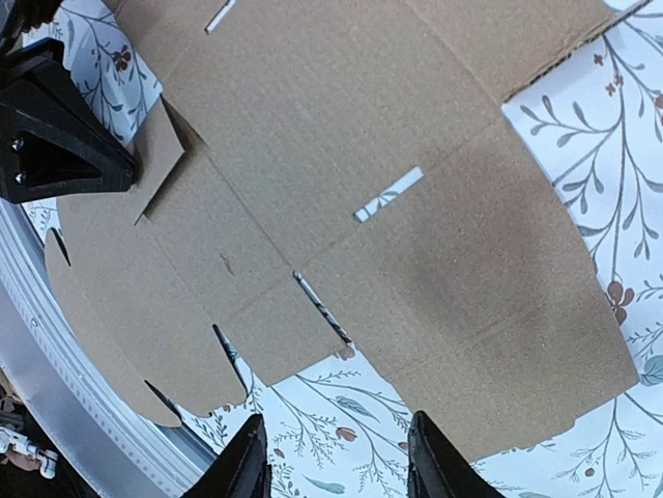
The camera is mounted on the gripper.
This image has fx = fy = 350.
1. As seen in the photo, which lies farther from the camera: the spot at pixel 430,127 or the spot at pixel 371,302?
The spot at pixel 371,302.
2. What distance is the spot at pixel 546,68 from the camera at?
0.092 meters.
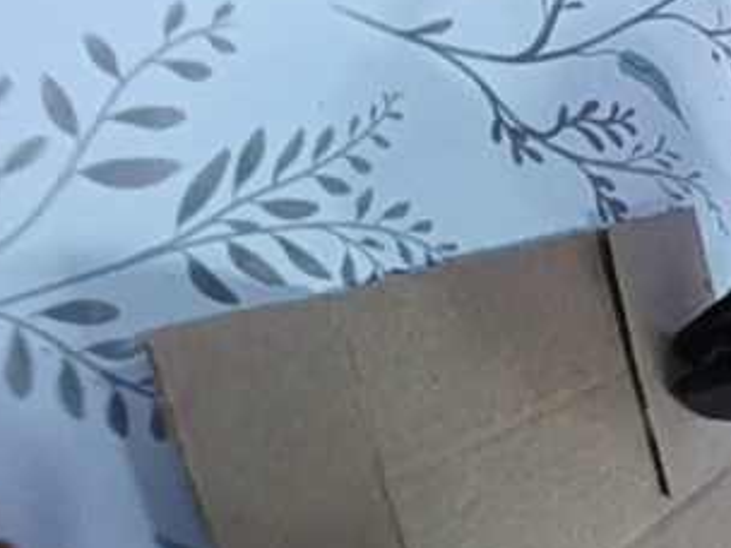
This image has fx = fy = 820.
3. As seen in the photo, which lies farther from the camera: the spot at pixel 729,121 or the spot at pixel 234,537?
The spot at pixel 729,121.
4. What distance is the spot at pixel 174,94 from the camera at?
0.105 meters.
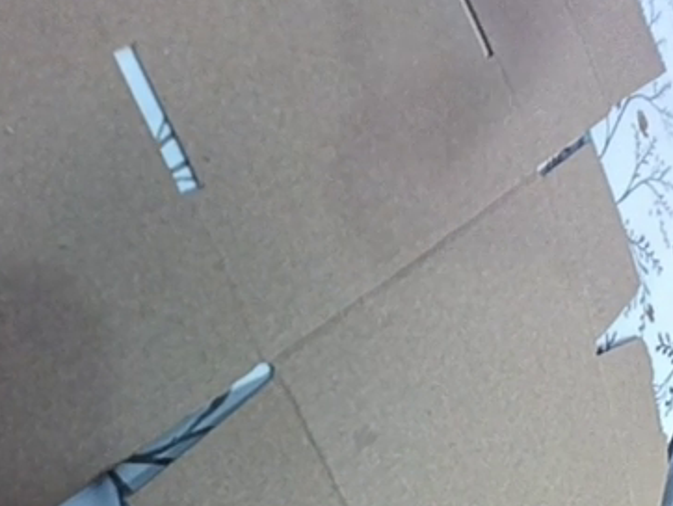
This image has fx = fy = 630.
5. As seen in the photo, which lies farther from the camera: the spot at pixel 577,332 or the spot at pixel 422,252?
The spot at pixel 577,332.
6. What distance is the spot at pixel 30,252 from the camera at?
0.094 meters.
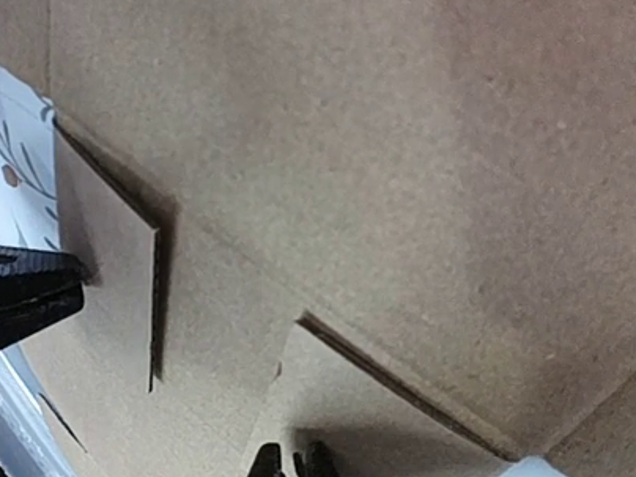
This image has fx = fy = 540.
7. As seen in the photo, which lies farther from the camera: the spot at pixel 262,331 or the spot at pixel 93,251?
The spot at pixel 93,251.
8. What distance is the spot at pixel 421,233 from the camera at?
0.062 meters.
